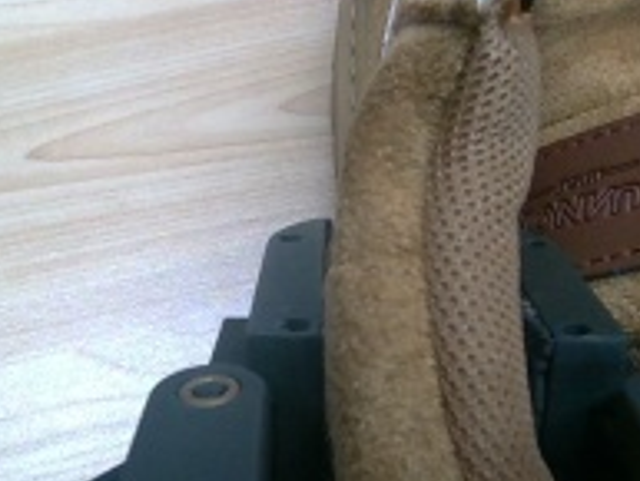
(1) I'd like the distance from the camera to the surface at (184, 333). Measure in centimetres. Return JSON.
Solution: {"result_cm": 20.0}
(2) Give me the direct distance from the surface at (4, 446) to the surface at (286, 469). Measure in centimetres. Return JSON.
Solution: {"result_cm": 13.5}
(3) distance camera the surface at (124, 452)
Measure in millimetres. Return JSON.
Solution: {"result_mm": 189}
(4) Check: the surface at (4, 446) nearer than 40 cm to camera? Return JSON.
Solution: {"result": true}
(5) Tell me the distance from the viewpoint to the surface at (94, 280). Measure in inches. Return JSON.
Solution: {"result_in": 8.1}
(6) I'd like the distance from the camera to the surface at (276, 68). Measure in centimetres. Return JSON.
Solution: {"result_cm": 22.9}
